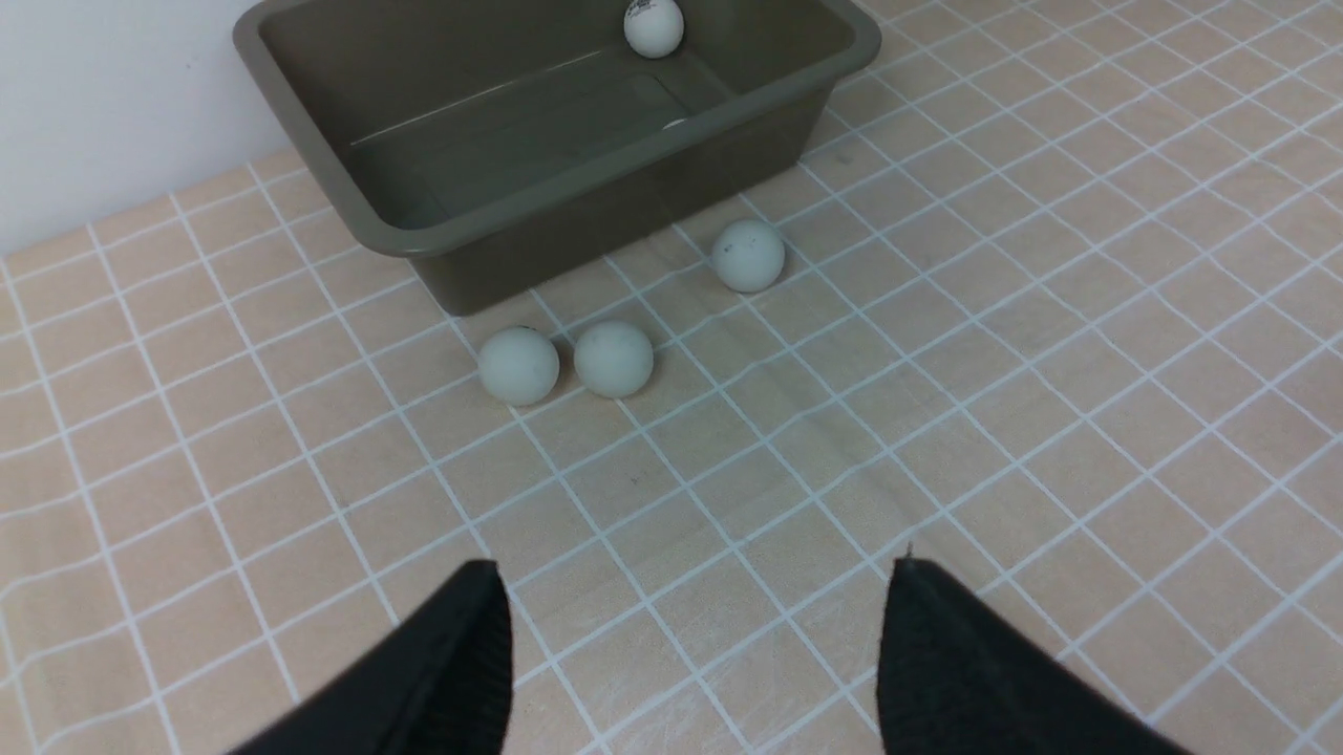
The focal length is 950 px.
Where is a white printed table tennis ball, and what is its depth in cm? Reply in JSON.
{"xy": [519, 358], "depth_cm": 45.6}
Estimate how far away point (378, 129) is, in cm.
60.1
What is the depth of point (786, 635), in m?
0.413
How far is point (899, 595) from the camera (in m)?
0.109
